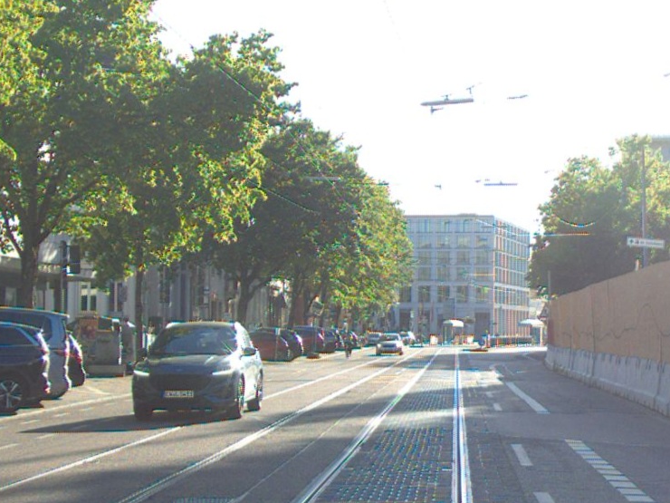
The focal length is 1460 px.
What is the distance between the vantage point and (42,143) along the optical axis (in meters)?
34.0

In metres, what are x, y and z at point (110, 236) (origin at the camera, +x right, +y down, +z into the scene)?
(-6.23, -0.39, 42.06)

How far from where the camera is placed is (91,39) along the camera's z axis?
1276 inches

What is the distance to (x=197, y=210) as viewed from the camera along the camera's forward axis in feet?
161

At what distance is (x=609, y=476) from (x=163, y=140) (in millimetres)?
22066

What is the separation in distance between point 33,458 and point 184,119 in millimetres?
16273

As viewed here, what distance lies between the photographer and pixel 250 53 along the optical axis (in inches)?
1471

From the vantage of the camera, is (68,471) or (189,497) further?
(68,471)

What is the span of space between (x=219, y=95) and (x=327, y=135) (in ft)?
140

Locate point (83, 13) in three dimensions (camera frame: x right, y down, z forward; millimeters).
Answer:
(-5638, -5123, 34379)

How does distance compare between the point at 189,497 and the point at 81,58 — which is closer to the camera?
the point at 189,497

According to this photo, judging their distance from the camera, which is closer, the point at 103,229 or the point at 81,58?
the point at 81,58

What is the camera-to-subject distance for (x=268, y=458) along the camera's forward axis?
17.7 meters

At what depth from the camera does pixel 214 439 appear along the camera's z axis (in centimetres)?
2093

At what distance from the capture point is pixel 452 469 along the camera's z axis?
1644 centimetres

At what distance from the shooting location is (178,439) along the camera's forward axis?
2060 cm

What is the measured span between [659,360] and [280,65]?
40.7 feet

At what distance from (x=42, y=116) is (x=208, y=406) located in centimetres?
887

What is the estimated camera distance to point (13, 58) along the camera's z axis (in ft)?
90.4

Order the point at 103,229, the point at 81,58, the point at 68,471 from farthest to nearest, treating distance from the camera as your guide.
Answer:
1. the point at 103,229
2. the point at 81,58
3. the point at 68,471

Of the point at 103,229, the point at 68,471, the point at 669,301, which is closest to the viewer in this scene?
the point at 68,471

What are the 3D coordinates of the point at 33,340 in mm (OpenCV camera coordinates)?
(-5785, 1646, 29094)

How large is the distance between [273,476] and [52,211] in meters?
21.5
